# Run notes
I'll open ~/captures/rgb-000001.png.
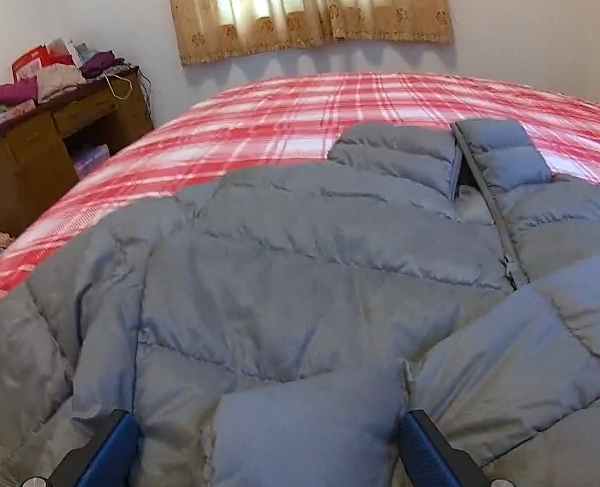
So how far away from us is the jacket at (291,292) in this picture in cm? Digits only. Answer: 13.5
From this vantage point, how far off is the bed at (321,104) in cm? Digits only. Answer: 62.3
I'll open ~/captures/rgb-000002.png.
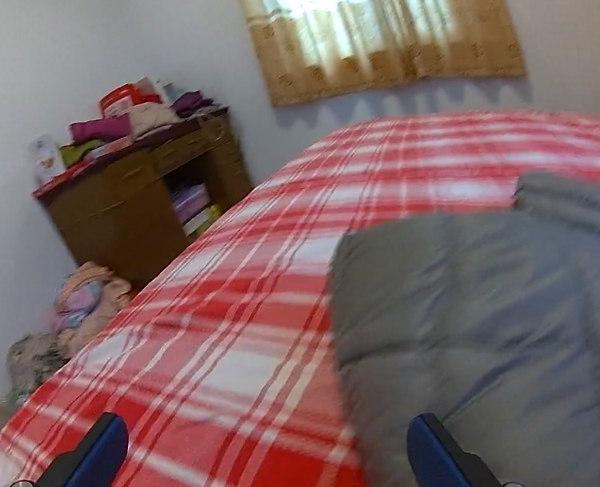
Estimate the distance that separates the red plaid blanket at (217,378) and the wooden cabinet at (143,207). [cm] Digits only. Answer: 145.4
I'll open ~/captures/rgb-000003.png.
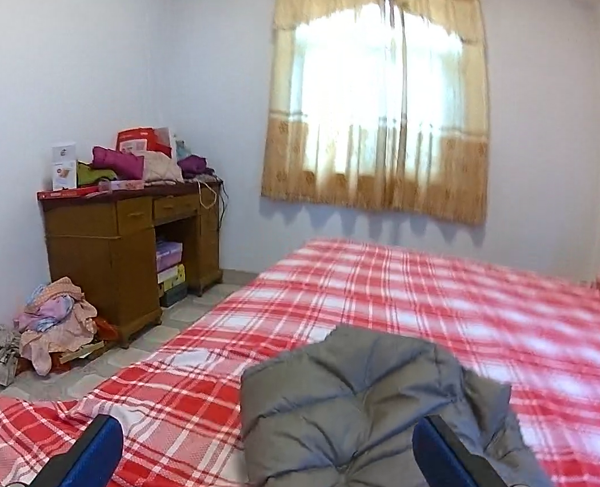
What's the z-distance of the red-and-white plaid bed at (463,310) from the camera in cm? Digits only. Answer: 79.0
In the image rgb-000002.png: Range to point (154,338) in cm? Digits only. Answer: 29.5
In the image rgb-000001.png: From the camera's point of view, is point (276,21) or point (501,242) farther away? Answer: point (276,21)
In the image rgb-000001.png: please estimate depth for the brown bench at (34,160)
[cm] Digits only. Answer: 119.4
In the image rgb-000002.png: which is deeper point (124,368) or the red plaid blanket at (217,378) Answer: point (124,368)
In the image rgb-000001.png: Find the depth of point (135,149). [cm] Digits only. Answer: 58.0
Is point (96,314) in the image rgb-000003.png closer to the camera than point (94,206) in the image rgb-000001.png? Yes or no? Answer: No.
